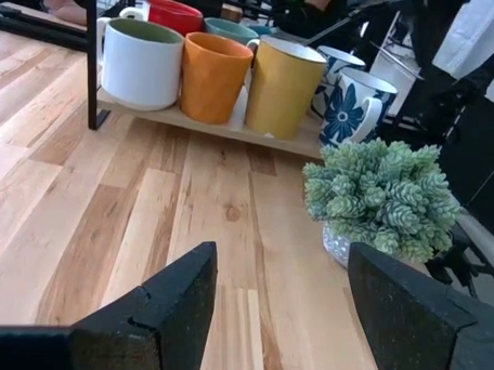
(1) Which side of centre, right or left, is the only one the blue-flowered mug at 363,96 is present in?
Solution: right
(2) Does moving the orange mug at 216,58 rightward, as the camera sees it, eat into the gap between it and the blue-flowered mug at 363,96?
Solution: yes
